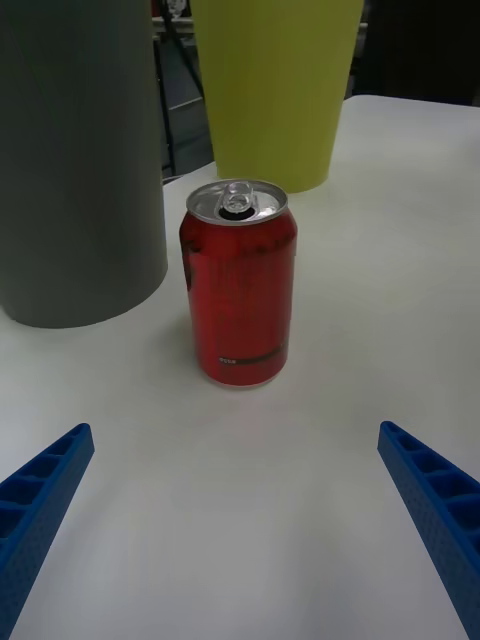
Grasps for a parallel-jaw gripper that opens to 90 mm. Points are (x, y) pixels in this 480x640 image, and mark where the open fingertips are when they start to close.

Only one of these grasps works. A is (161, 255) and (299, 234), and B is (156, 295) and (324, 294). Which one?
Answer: A

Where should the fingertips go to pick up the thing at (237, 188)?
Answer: [[164, 252], [312, 248]]

